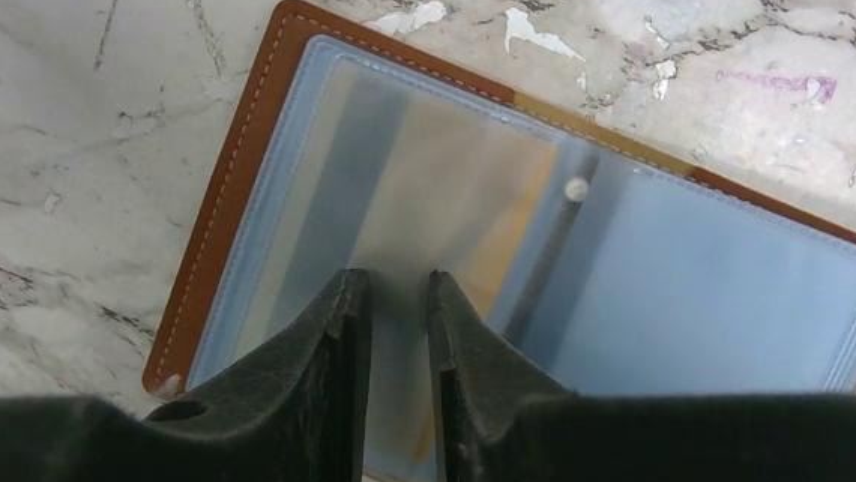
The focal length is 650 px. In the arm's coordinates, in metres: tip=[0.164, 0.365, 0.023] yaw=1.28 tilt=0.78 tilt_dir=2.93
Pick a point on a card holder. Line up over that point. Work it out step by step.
Card holder: at (667, 286)
Spot straight below the gripper: (404, 276)
Error right in the picture ~ 0.063 m
Error up in the picture ~ -0.002 m
Picture right, in the arm's axes = (cos(yaw), sin(yaw)) = (cos(1.28), sin(1.28)) = (0.287, 0.958)
Picture up, in the arm's axes = (-sin(yaw), cos(yaw)) = (-0.958, 0.287)
Move = error right * picture right + error up * picture up = 0.063 * (0.287, 0.958) + (-0.002) * (-0.958, 0.287) = (0.020, 0.060) m
Target = tip + move = (0.164, 0.365) + (0.020, 0.060) = (0.184, 0.425) m
Length of the move = sqrt(0.020**2 + 0.060**2) = 0.063 m
Already lined up (within 0.02 m)? 0.063 >= 0.02, so no
